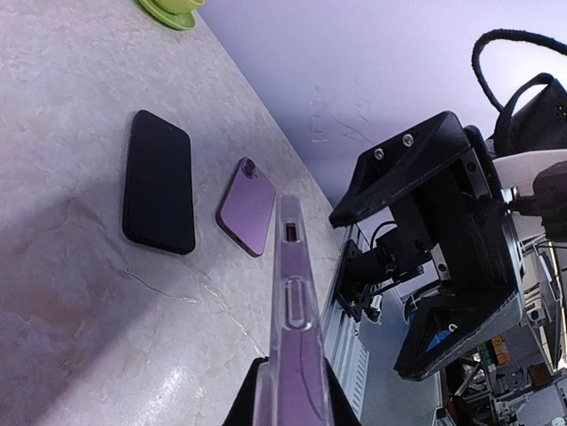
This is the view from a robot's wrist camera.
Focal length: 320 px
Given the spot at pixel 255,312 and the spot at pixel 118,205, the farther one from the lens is the spot at pixel 255,312.
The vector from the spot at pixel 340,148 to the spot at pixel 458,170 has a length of 0.56m.
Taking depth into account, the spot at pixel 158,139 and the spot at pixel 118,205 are 0.09m apart.
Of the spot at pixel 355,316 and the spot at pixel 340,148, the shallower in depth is the spot at pixel 355,316.
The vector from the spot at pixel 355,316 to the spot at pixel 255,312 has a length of 0.23m.
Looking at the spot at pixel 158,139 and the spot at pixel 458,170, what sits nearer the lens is the spot at pixel 458,170.
